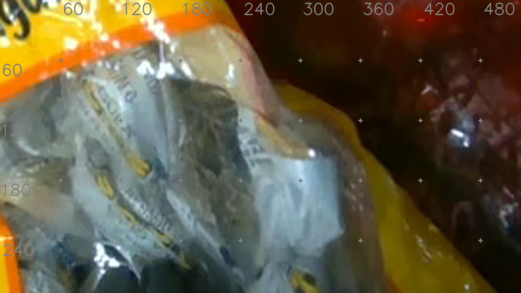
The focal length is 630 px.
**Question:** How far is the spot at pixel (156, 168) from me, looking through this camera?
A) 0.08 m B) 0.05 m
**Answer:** A)

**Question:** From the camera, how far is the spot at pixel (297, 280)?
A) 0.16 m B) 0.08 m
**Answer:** B)

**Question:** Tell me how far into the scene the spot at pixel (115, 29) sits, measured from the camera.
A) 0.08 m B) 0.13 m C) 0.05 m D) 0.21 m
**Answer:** A)

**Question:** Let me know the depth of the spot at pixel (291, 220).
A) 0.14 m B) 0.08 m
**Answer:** B)

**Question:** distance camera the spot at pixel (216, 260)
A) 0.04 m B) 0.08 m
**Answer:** B)

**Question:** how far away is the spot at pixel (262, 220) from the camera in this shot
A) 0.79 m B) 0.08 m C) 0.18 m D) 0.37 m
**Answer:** B)

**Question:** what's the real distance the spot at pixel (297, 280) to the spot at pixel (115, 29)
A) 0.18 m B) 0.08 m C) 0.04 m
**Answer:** C)

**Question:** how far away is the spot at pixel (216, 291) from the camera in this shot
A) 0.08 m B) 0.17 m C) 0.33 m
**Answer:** A)

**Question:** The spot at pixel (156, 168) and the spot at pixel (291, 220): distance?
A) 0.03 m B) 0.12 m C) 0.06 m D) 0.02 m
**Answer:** D)

